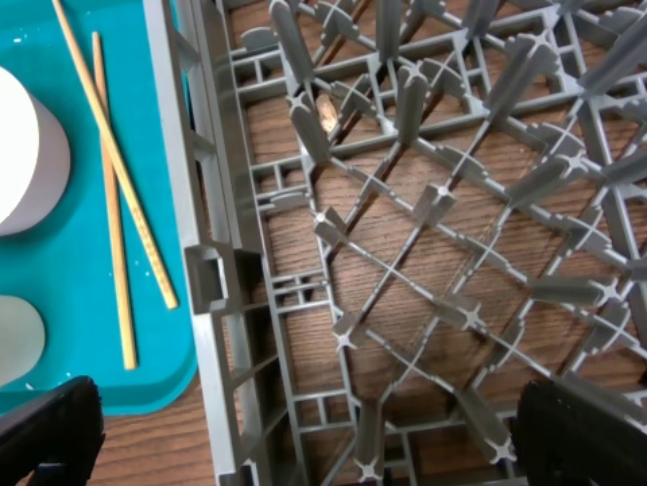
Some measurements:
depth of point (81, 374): 0.29 m
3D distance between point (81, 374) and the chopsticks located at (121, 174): 0.14 m
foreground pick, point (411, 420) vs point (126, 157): point (411, 420)
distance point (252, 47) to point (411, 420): 0.25 m
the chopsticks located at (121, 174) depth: 0.29 m
